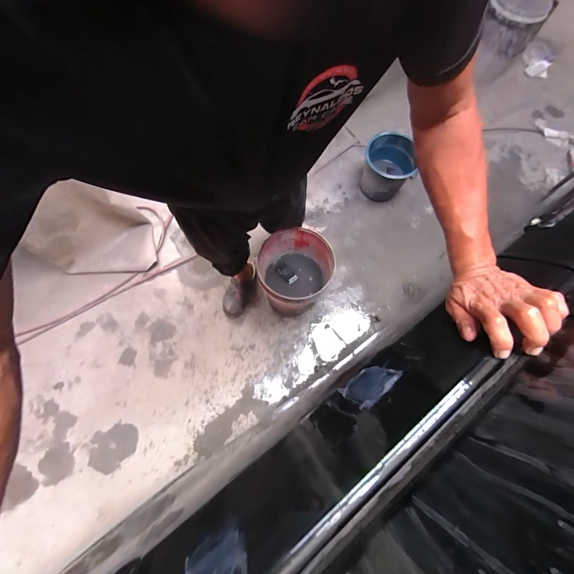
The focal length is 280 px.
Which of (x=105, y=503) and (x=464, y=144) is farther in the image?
(x=105, y=503)

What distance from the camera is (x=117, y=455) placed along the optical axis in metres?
1.116

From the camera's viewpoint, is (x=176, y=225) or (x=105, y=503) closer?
(x=105, y=503)

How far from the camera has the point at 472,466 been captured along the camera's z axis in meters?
0.243

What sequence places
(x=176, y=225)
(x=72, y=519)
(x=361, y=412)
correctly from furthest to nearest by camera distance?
1. (x=176, y=225)
2. (x=72, y=519)
3. (x=361, y=412)

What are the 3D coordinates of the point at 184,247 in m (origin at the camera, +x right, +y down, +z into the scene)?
(-0.514, -0.199, 1.420)

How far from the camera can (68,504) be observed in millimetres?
1042

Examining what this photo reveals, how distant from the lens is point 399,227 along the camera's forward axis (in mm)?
1483

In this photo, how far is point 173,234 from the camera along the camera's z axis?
1433mm

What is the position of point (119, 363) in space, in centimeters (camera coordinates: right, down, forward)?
(-72.3, 32.8, 122.4)

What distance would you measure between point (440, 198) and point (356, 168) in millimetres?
1285

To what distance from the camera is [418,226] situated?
1472 mm

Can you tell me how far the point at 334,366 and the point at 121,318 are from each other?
980mm

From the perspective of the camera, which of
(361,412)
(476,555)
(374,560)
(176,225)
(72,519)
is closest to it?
(476,555)

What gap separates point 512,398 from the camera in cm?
27.8

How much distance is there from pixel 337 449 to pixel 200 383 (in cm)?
100.0

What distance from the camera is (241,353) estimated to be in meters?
1.249

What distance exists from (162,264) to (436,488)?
1359 mm

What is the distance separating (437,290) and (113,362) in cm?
147.9

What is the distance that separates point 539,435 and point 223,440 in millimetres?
1136

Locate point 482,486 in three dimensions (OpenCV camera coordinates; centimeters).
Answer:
(15.3, 15.7, 22.3)

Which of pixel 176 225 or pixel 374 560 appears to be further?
pixel 176 225

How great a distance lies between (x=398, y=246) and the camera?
4.780 ft
